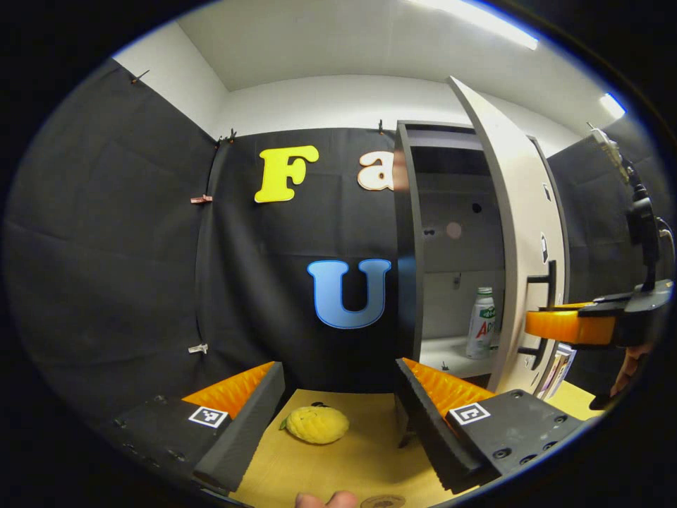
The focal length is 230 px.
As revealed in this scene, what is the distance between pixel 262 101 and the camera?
106.4cm

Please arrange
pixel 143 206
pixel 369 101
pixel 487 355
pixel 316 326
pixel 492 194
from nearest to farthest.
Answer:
pixel 487 355 < pixel 143 206 < pixel 492 194 < pixel 316 326 < pixel 369 101

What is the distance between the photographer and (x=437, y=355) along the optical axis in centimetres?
51.1

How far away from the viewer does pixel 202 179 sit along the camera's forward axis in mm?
870

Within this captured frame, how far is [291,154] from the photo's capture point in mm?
960

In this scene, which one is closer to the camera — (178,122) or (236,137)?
(178,122)

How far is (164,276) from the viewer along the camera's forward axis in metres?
0.66

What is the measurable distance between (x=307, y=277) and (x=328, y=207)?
34.0 centimetres

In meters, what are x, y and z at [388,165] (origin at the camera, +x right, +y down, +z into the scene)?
(0.235, -0.465, 0.955)

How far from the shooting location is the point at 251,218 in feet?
3.02

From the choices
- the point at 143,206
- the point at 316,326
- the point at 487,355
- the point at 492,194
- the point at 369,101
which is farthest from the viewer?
the point at 369,101

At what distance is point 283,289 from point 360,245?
0.37 metres

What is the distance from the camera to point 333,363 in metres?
0.85

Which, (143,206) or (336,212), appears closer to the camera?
(143,206)

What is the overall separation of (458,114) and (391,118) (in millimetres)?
460

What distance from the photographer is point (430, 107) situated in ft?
3.27

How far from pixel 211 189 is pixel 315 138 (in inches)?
22.76

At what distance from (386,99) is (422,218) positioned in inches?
38.43

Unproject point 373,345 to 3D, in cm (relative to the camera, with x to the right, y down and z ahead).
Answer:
(14.4, 42.3, 84.6)

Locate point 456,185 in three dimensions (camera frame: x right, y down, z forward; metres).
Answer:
(0.416, -0.272, 0.684)

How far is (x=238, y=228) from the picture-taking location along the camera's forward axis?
2.969 feet

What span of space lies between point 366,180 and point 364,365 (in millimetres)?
914
